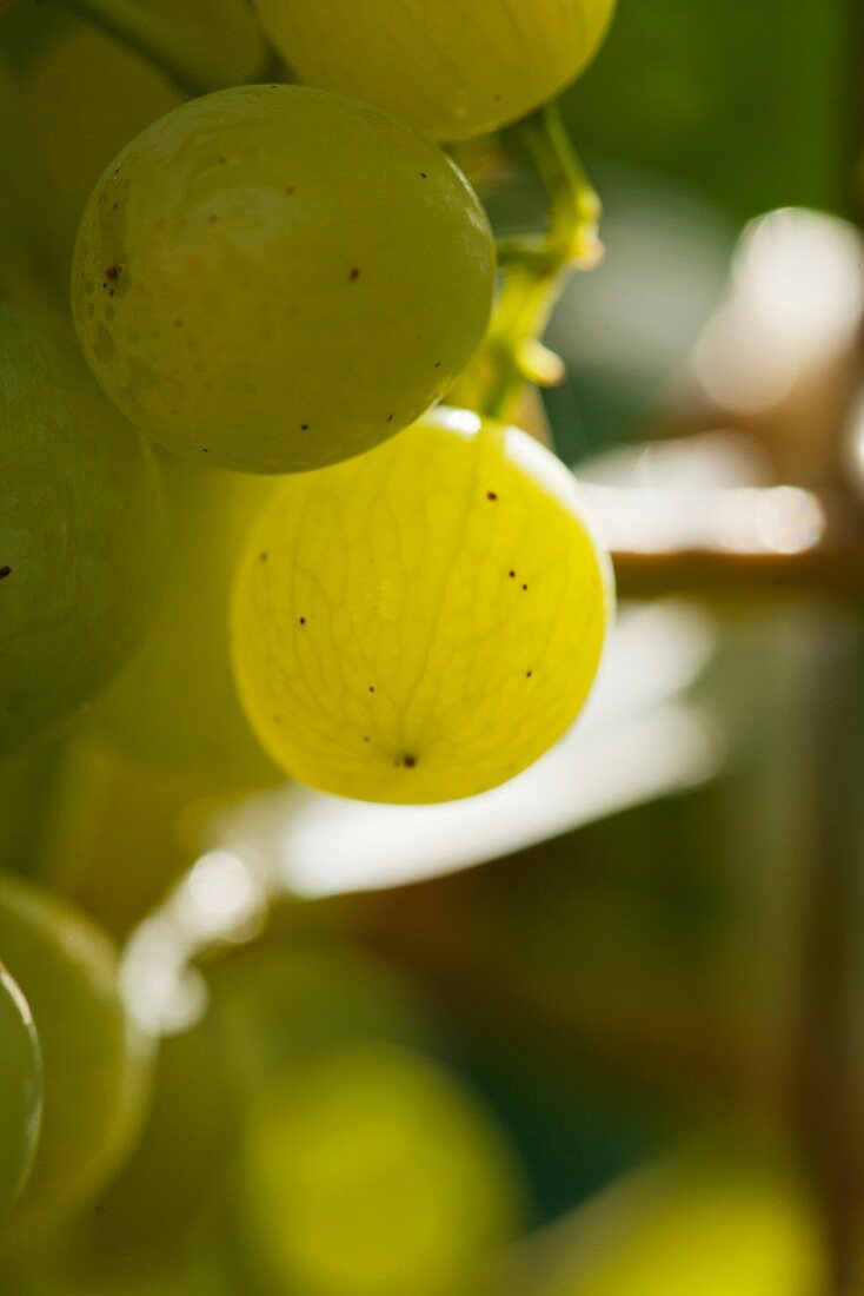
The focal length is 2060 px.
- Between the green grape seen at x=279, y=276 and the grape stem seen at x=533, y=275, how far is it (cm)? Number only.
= 1.9
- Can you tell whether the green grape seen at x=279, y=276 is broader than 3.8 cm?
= Nope.
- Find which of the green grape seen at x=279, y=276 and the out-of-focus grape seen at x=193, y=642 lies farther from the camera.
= out-of-focus grape
